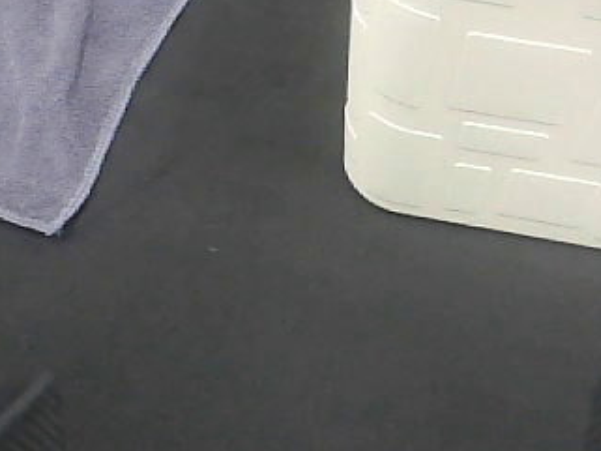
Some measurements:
What depth would a depth sensor at the camera report for point column 513, row 47?
30.6 cm
At what distance from the camera does point column 94, row 274 appear?
36.7 cm
how far apart point column 94, row 274 and point column 513, row 47
18.0 cm
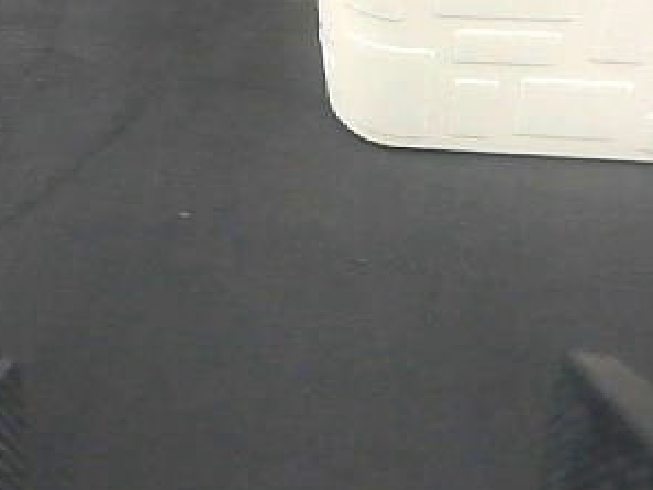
What depth would a depth sensor at the camera report for point column 588, row 326?
36.1 cm
At what distance from the camera does point column 471, row 152 appear?
40.7 cm
how far apart point column 141, row 271 and point column 302, row 240
5.6 cm
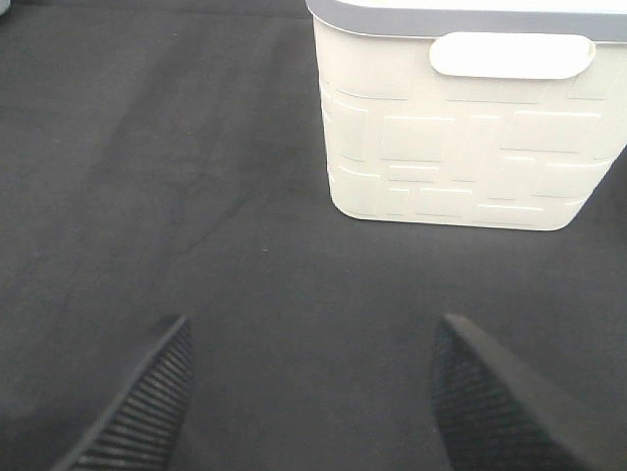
What depth would a depth sensor at the camera report for point column 218, row 460?
27.8 cm
At what distance from the camera does point column 567, row 286 appear?
36.9 cm
how far apart point column 567, row 286 and point column 527, row 166
10.3 cm
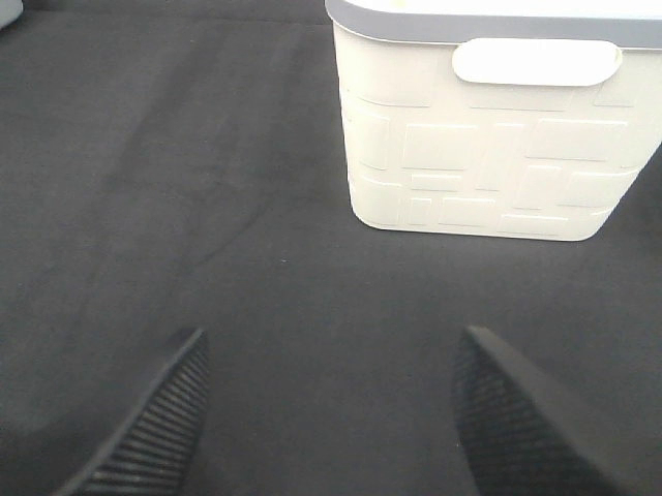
What depth would a depth sensor at the camera report for point column 552, row 271?
38.3 cm
At what distance from the camera does point column 136, row 321 appear?
34.1 cm
how far apart point column 196, row 62 and point column 136, row 321
35.4 cm
